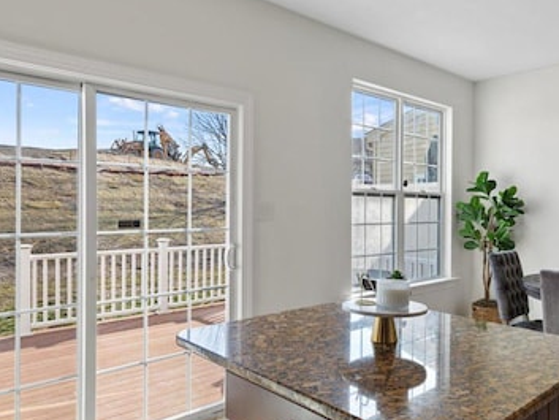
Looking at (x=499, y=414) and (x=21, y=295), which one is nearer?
(x=499, y=414)

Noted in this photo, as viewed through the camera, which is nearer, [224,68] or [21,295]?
[21,295]

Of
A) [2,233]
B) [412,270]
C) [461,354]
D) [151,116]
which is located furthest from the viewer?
[412,270]

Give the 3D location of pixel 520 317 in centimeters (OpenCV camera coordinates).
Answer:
(189, 84, 347)

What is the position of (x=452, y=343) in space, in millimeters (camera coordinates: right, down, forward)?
(545, 416, 1416)

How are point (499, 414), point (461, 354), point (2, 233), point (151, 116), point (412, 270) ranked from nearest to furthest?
point (499, 414)
point (461, 354)
point (2, 233)
point (151, 116)
point (412, 270)

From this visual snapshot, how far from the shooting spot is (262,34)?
3.26 meters

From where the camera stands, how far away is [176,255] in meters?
2.99

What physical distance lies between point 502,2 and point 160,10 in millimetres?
2279

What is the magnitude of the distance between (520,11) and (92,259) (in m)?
3.29

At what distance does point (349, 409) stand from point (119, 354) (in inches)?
84.9

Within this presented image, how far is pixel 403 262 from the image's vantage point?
4.41 m

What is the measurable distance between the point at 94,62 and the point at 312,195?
171 cm

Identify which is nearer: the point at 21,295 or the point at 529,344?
the point at 529,344

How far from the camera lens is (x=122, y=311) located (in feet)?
9.28

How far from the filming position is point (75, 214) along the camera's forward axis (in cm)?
266

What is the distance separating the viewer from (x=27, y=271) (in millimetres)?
2520

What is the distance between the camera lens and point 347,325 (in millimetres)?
1635

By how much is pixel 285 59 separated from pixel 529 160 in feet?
9.50

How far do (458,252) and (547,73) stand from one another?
6.82ft

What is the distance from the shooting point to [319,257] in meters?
3.60

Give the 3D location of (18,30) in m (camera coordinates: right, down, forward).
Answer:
(-1.22, -0.85, 2.37)

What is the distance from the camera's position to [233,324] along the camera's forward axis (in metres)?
1.69
